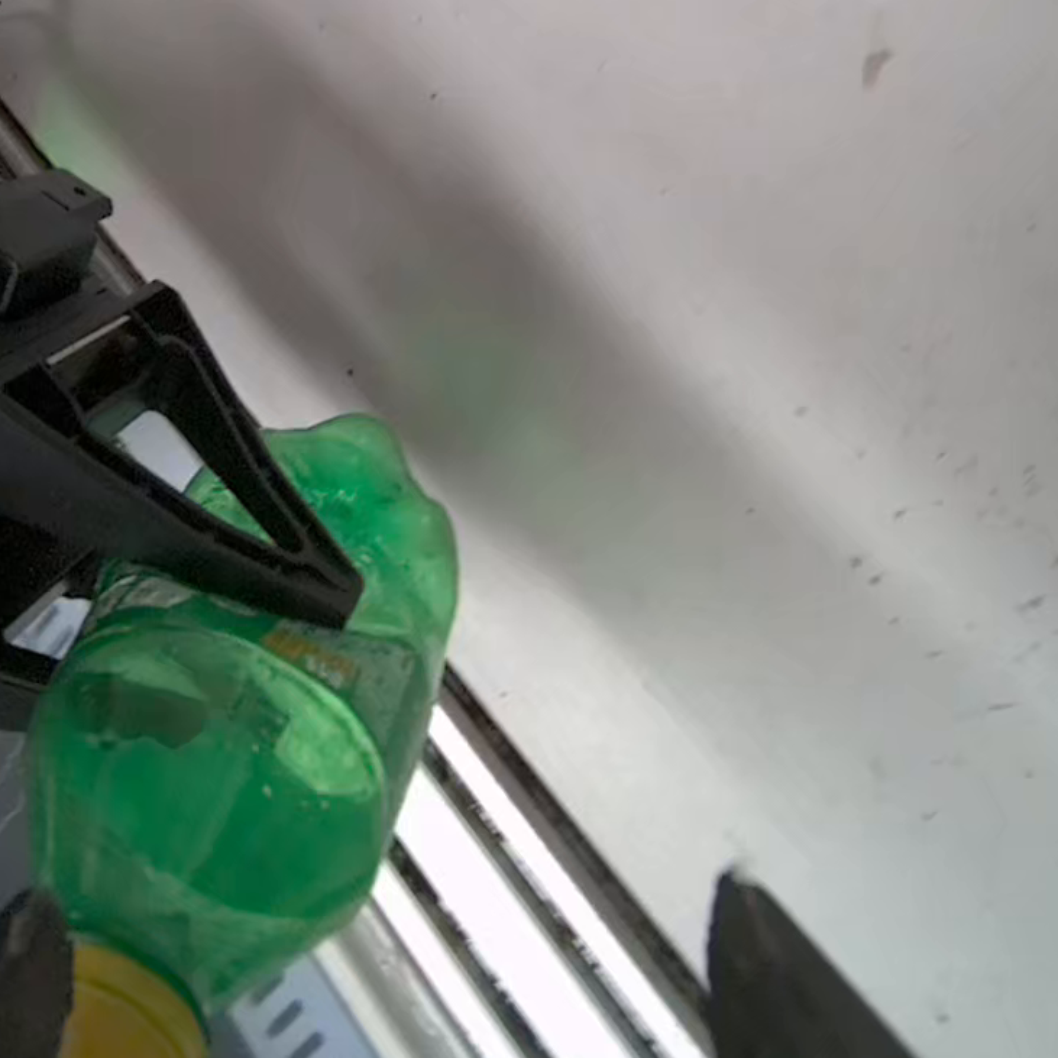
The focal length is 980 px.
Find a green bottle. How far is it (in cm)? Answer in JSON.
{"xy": [229, 730], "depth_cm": 15.1}
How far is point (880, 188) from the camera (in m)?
0.285
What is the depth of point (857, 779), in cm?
27.2
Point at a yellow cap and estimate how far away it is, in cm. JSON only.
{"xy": [132, 1050], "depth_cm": 11.7}
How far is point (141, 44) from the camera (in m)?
0.403
